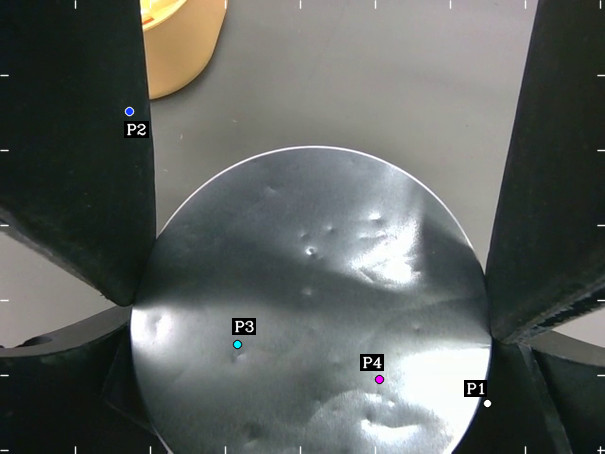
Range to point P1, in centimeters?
7.0
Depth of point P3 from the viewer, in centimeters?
8.0
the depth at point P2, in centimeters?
7.7
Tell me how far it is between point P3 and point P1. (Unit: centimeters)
5.1
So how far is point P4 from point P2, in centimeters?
7.7
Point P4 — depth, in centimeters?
7.7
